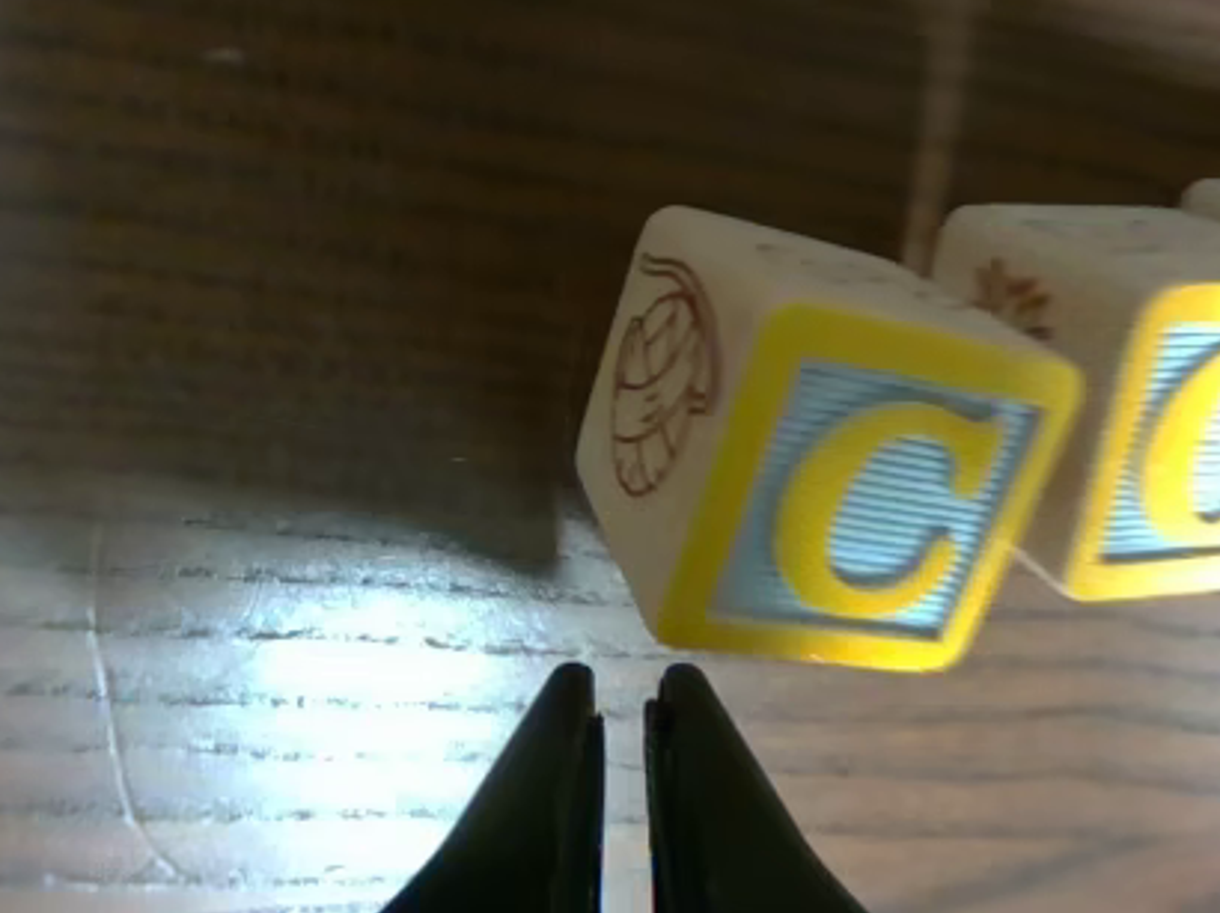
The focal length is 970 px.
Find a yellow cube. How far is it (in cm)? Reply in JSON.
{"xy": [819, 444], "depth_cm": 7.3}
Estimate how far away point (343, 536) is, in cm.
9.9
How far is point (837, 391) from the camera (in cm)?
7.1
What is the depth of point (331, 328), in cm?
9.1
